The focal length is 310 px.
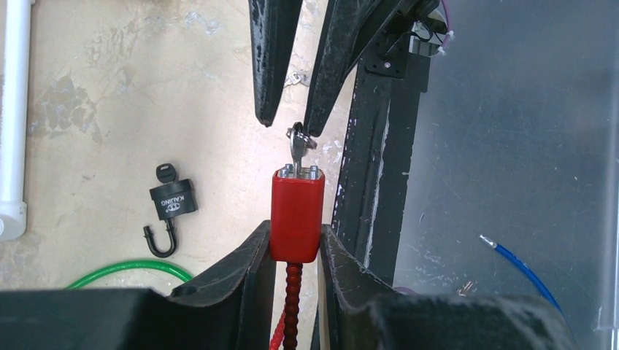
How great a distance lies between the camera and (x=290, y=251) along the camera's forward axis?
0.110 metres

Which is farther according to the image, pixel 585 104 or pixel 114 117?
pixel 585 104

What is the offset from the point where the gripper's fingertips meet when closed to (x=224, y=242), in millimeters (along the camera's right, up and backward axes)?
(-127, -73, -320)

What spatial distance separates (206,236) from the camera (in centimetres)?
46.6

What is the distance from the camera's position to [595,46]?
1.934ft

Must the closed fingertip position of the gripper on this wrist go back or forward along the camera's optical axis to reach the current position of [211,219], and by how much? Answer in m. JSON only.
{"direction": "forward", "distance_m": 0.322}

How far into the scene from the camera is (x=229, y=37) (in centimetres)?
50.7

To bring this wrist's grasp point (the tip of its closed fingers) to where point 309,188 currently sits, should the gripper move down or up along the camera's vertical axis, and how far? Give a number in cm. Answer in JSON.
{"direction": "up", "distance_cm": 2.0}

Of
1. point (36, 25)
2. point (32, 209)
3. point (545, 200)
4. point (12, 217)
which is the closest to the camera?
point (12, 217)

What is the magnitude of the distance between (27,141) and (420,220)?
602 mm

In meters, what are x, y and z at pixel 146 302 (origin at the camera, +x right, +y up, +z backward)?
(-0.021, -0.016, -0.039)

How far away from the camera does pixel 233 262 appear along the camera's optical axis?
0.094 m

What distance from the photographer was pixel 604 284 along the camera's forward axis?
0.535 meters

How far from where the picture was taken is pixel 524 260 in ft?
1.705

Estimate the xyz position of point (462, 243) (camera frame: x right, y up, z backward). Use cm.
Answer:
(24.2, -10.8, -51.0)

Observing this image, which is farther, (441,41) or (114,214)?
(441,41)

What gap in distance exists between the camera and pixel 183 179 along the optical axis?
472 mm

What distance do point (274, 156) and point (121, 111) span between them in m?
0.241

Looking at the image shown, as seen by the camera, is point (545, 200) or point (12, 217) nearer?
point (12, 217)

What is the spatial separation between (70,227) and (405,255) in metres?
0.499

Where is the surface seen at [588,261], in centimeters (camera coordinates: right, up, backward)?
(47.5, -14.5, -53.7)

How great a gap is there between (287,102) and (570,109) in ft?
1.691

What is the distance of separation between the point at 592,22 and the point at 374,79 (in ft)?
1.493

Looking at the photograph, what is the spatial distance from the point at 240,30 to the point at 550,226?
619mm

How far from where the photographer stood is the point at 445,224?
0.510 meters

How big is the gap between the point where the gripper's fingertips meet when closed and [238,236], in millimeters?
347

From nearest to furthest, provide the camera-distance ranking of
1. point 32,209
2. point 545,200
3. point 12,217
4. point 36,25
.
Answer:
point 12,217 < point 32,209 < point 36,25 < point 545,200
